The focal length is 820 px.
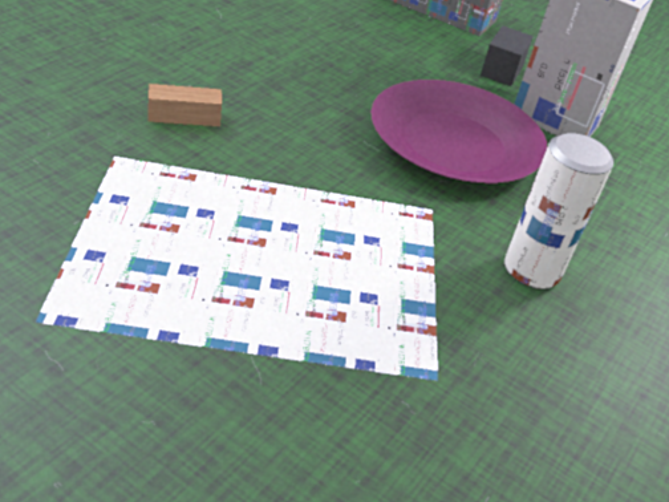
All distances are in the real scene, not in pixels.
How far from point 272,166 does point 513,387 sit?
0.32m

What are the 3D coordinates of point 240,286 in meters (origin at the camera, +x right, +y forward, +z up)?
(-0.075, 0.664, -0.028)

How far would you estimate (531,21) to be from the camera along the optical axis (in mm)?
1143

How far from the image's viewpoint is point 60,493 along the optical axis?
0.51m

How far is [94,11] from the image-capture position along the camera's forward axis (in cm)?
96.2

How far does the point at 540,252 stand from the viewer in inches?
27.03

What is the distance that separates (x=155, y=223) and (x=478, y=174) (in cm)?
32.2

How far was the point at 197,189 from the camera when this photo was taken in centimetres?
74.8

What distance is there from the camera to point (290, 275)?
68.2cm

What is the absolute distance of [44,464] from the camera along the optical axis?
1.713 feet

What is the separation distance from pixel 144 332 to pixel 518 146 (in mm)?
457

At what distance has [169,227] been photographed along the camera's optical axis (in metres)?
0.70

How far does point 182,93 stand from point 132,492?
0.42 metres

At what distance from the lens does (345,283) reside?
68.5 centimetres

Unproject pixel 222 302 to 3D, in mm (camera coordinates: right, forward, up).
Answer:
(-87, 648, -40)

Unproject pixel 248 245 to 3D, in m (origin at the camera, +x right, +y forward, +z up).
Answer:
(-0.072, 0.702, 0.005)
